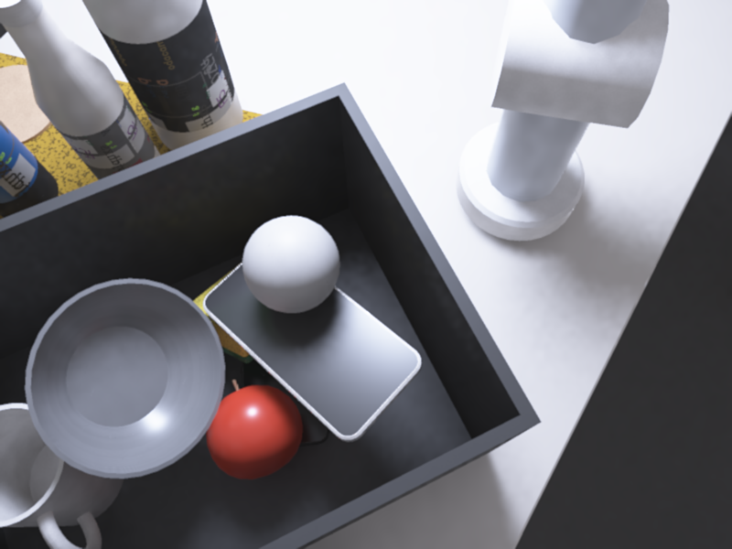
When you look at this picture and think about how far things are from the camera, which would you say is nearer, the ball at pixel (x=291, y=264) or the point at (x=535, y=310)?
ball at pixel (x=291, y=264)

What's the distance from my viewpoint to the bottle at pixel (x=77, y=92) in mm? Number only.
450

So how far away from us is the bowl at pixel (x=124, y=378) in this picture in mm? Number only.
439

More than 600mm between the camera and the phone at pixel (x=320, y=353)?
No

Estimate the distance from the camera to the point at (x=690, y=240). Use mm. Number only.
1282

